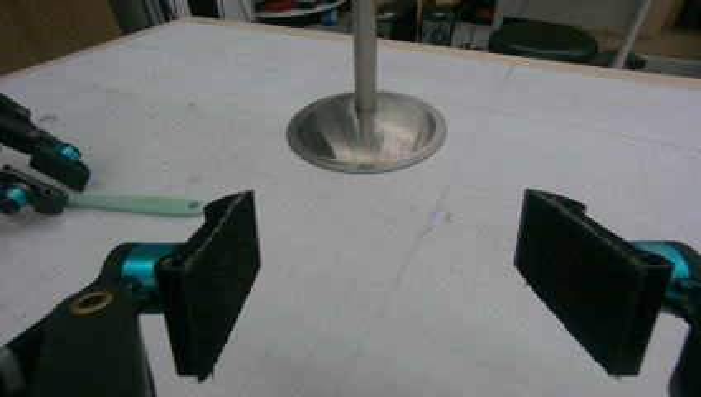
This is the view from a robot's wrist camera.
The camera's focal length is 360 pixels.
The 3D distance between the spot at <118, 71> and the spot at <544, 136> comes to 532 mm.
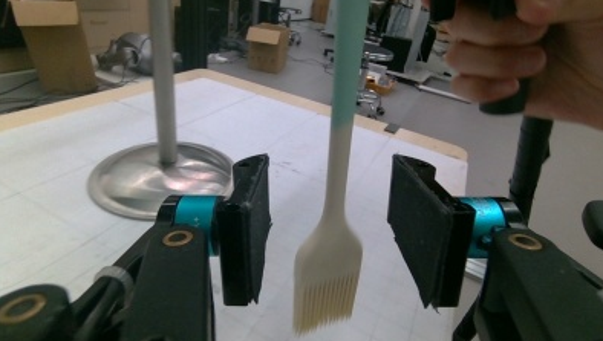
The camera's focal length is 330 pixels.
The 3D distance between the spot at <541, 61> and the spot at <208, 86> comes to 539 mm.
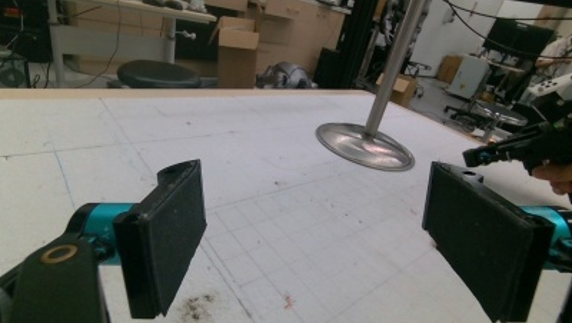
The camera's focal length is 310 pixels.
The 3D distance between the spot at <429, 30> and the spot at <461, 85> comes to 1045 mm.
